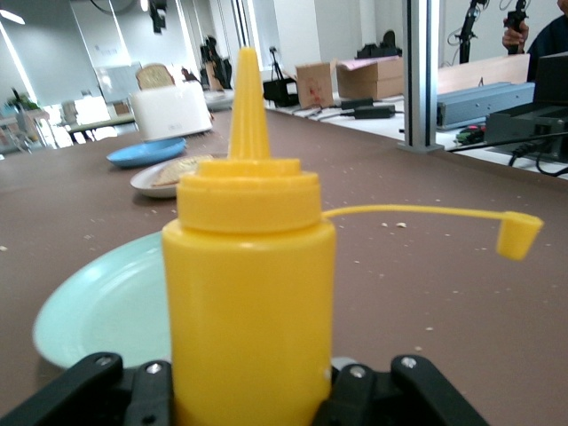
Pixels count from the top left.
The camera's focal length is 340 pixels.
[request] Checking: how far is the upright yellow squeeze bottle seen at [248, 293] from my camera right now?
[reply] About 7.8 cm
[request] how far away is the spot at [251, 169] from the camera in this shot
[reply] About 8.1 cm
[request] I'm trying to tell which is farther from the camera, the spot at [98, 372] or the spot at [493, 374].
[reply] The spot at [493, 374]
[request] How far does the spot at [396, 320] lie from the point of view of this shot?
[reply] About 23.9 cm
[request] Report the depth value at the spot at [184, 303].
[reply] About 8.2 cm
[request] Please verify whether the lens is less than 60 cm from the spot at [380, 287]. Write 1 for yes and 0 for no.
[reply] 1
